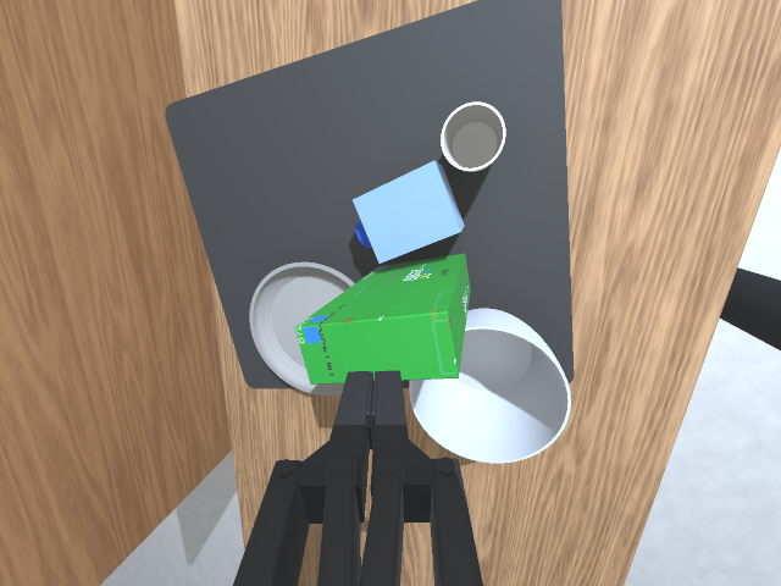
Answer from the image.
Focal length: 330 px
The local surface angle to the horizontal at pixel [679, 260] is 0°.
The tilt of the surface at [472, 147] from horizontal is 0°.
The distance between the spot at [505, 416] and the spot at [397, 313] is 8.6in.
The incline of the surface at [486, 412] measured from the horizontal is 77°.
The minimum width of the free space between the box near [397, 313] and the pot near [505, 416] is 0.2in.
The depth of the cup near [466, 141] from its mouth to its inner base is 2.1in.
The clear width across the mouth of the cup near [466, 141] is 1.8in.
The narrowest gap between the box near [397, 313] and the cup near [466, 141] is 3.0in.
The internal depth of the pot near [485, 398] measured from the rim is 3.5in.
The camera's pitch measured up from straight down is 22°.
